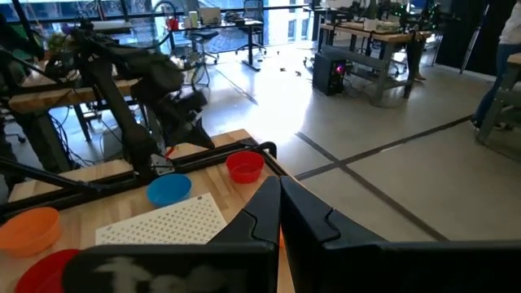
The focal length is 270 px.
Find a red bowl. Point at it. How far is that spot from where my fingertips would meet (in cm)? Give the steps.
Where the fingertips would meet: pixel (285, 190), depth: about 10.9 cm
Red bowl: pixel (245, 162), depth: about 85.4 cm
Forward = object depth - fingertip depth = 85.4 - 10.9 = 74.5 cm
Right of the fingertips: about -5.6 cm
Down from the fingertips: about 3.6 cm
Straight-line distance = sqrt(forward^2 + right^2 + down^2) = sqrt(74.5^2 + (-5.6)^2 + 3.6^2) = 74.8 cm
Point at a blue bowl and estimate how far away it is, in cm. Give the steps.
Position in the image: (168, 188)
Edges: (147, 196), (190, 182)
Size in pixels = sqrt((190 - 147)^2 + (196 - 182)^2) = 45 px
True size: about 12.0 cm
Depth = focal length * true size / size in pixels = 270 * 12.0 / 45 = 72.0 cm
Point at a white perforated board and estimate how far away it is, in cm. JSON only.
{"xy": [185, 223], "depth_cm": 48.8}
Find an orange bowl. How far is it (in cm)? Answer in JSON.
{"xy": [31, 231], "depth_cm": 62.0}
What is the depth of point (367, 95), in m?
3.67
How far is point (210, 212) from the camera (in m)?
0.51
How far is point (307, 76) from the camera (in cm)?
450.0
